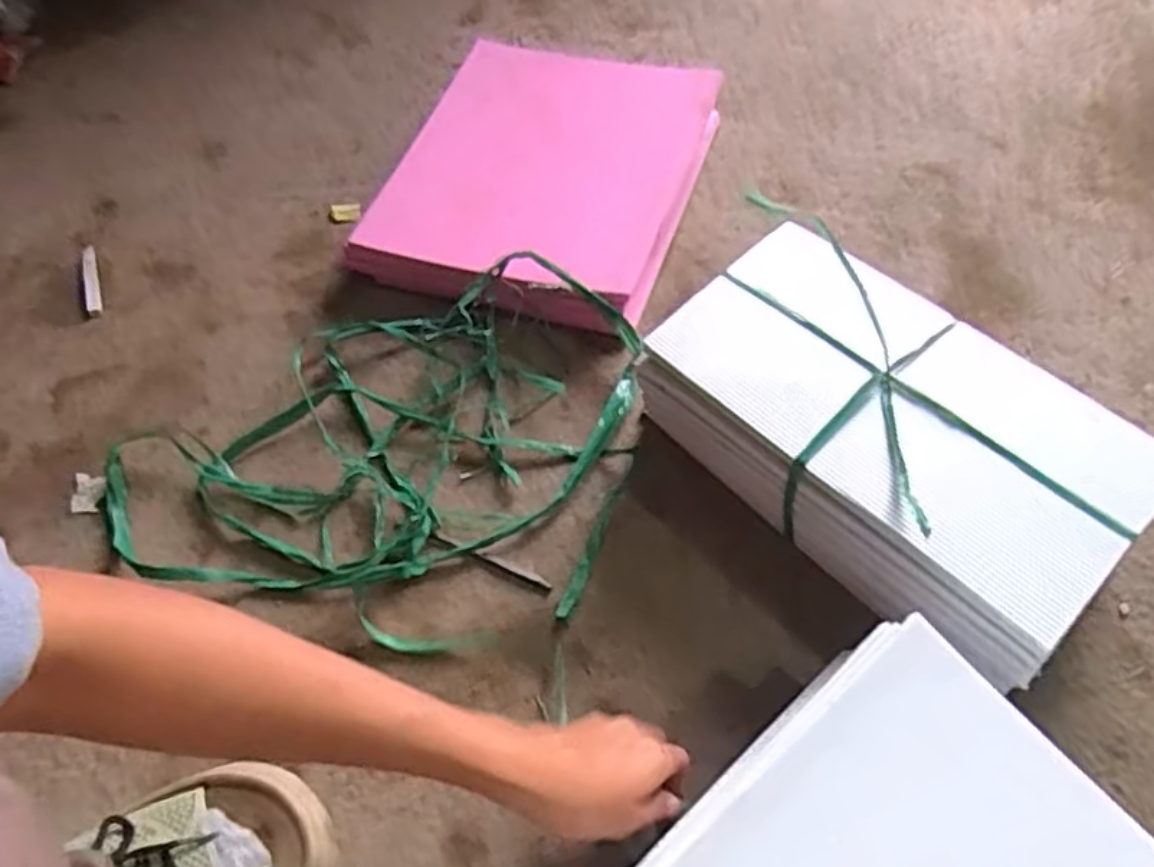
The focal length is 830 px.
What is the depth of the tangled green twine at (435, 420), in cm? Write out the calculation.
Opposite edges: (119, 561), (643, 342)
Physical size ≈ 42.4 cm
Size in the image = √((643 - 119)² + (561 - 342)²) = 568 px
Depth = focal length · physical size / size in the image = 830 · 42.4 / 568 = 62.0 cm
